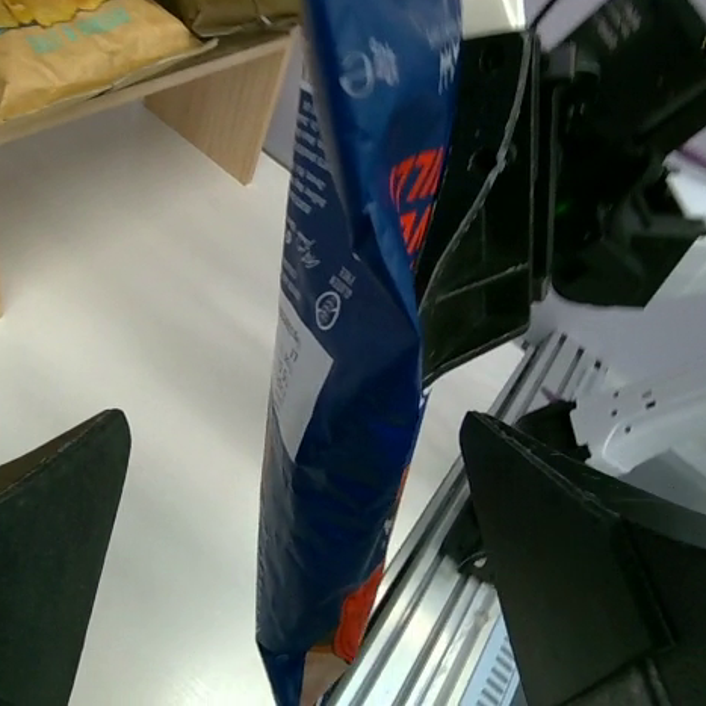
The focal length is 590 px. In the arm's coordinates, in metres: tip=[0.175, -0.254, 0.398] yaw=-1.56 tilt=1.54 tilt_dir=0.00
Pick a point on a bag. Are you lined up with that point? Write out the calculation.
Bag: at (380, 64)
Going straight down, the gripper lands at: (142, 679)
Offset right in the picture ≈ -0.014 m, after correcting for the viewing angle (in raw pixels, the point is right of the landing spot)
Offset up in the picture ≈ 0.016 m
Picture right, in the arm's axes = (cos(yaw), sin(yaw)) = (cos(-1.56), sin(-1.56)) = (0.011, -1.000)
Picture up, in the arm's axes = (-sin(yaw), cos(yaw)) = (1.000, 0.011)
Move = offset right × picture right + offset up × picture up = -0.014 × (0.011, -1.000) + 0.016 × (1.000, 0.011) = (0.016, 0.014) m
Goal = tip + move = (0.175, -0.254) + (0.016, 0.014) = (0.191, -0.240) m
Distance to move = √(0.016² + 0.014²) = 0.021 m
Lined up (within 0.02 m)? 0.021 ≥ 0.02, so no
